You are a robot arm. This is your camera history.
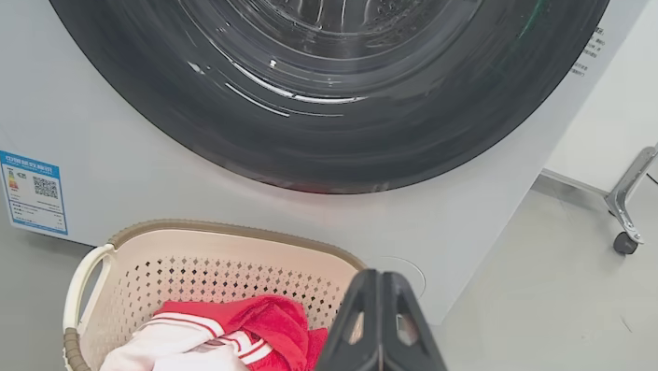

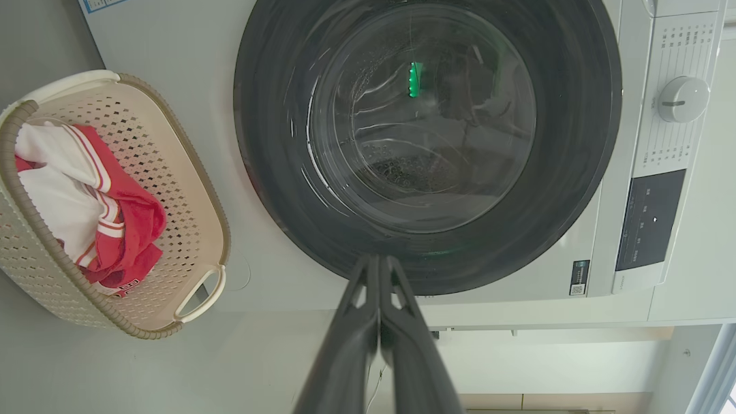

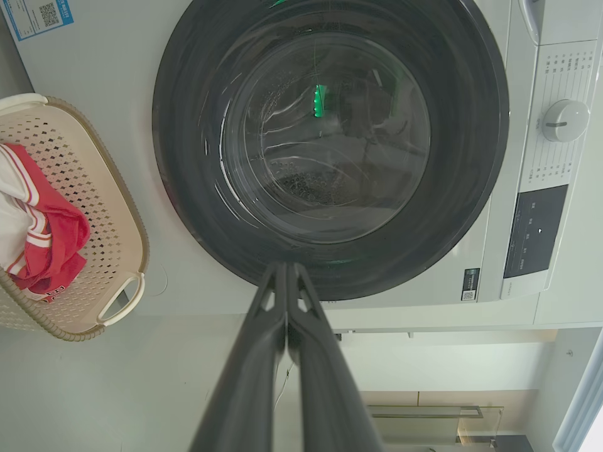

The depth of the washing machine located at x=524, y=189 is 18.6 in.
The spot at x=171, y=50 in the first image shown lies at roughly 17.4 in from the camera.
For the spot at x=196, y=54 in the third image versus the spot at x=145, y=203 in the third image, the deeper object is the spot at x=145, y=203 in the third image.
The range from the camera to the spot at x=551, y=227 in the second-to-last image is 17.0 in.
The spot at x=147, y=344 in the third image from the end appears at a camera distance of 18.0 in.
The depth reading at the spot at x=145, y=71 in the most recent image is 16.8 in.
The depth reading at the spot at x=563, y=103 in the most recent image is 16.6 in.
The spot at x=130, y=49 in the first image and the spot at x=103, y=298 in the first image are 9.0 in apart.
